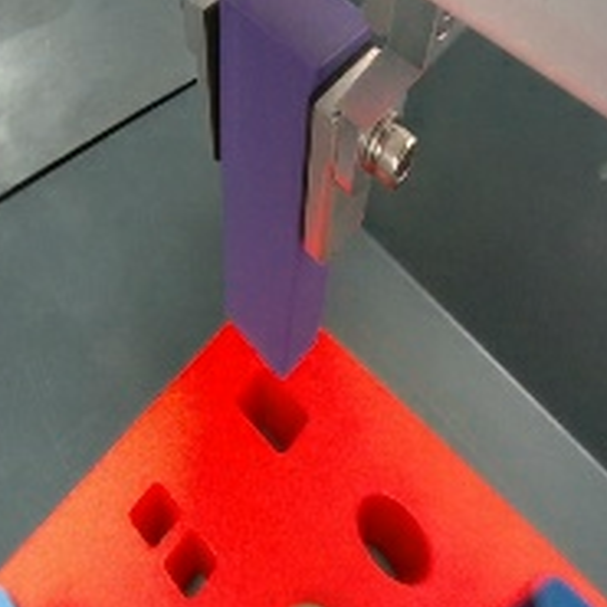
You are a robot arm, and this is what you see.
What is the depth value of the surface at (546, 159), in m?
0.306 meters.

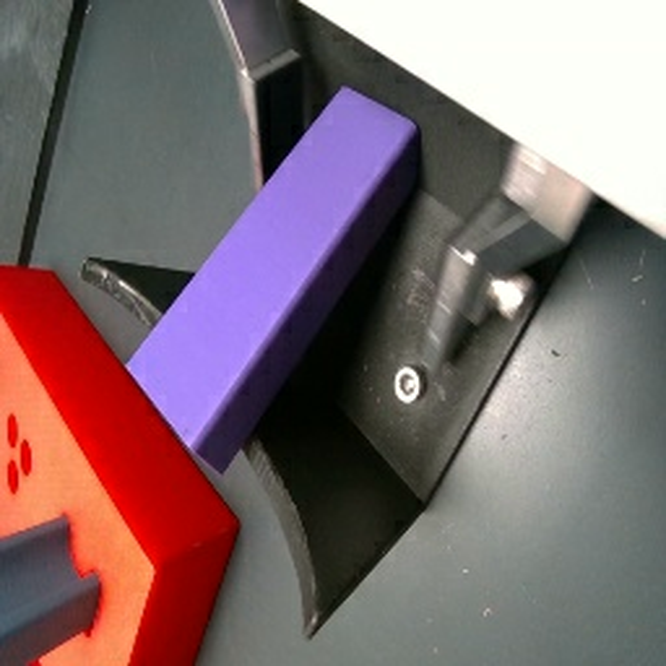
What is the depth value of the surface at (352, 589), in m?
0.104 meters.

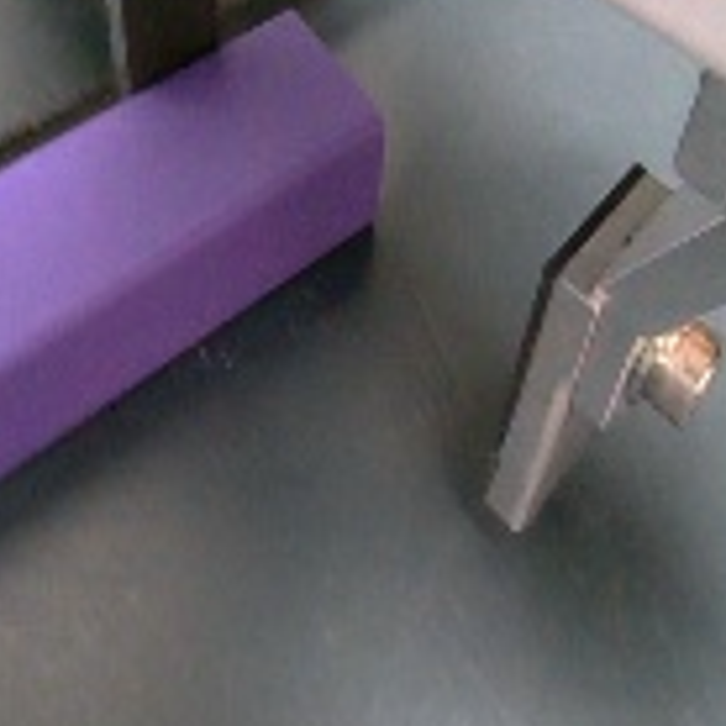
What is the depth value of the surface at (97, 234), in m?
0.134 meters.

